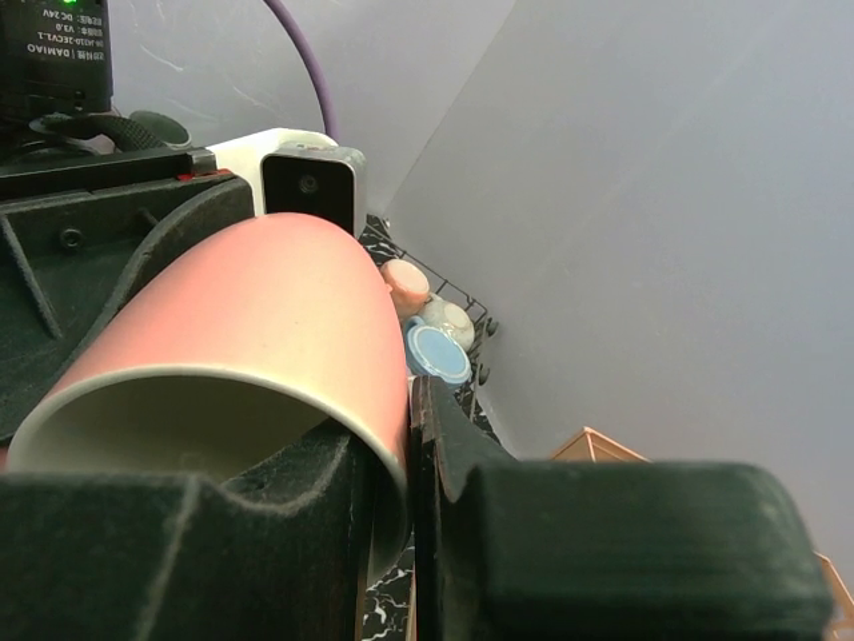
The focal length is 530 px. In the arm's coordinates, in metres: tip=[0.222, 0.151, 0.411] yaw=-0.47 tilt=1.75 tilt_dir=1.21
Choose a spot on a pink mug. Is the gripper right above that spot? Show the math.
Pink mug: at (264, 334)
Spot straight below the gripper: (399, 384)
Error right in the picture ≈ -0.043 m
Error up in the picture ≈ -0.028 m, ignoring height (the point only appears above the landing spot because of the viewpoint)
Picture right, in the arm's axes = (cos(yaw), sin(yaw)) = (cos(-0.47), sin(-0.47)) = (0.892, -0.453)
Picture up, in the arm's axes = (-sin(yaw), cos(yaw)) = (0.453, 0.892)
Move = error right × picture right + error up × picture up = -0.043 × (0.892, -0.453) + (-0.028) × (0.453, 0.892) = (-0.051, -0.005) m
Goal = tip + move = (0.222, 0.151) + (-0.051, -0.005) = (0.171, 0.146) m
Length of the move = √((-0.051)² + (-0.005)²) = 0.051 m
Lined up (within 0.02 m)? 0.051 ≥ 0.02, so no
